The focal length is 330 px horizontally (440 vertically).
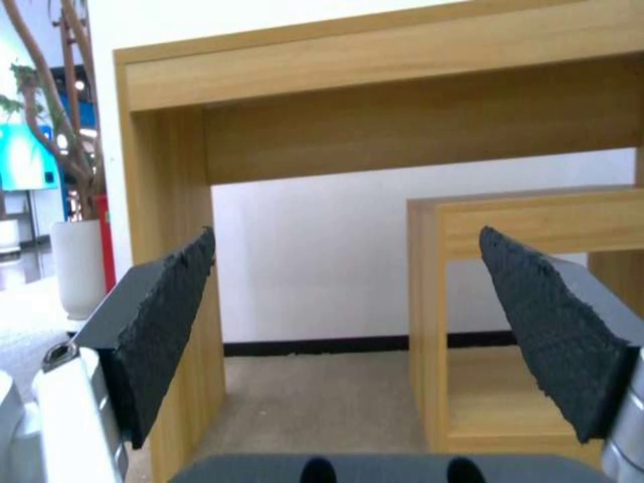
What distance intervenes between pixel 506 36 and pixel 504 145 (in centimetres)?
37.3

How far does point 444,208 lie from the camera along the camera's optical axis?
0.656 metres

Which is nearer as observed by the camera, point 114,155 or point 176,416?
point 176,416

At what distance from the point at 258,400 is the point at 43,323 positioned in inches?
70.26

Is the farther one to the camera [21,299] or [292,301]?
[21,299]

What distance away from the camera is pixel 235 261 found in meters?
1.348

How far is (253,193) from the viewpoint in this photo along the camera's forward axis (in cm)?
132.3

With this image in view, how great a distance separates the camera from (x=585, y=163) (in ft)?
3.882

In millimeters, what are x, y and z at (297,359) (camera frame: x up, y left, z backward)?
(-348, 93, -1290)

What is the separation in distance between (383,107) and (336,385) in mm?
693

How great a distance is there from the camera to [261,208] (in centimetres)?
132.4

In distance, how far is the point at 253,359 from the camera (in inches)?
52.13

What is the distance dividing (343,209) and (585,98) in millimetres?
797

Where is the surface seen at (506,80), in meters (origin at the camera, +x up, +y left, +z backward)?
(0.345, -0.521, -0.884)

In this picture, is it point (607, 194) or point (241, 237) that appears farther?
point (241, 237)

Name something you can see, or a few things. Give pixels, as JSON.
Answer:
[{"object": "wooden table", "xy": [376, 87]}]

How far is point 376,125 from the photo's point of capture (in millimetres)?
933

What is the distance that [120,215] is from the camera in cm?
133.2
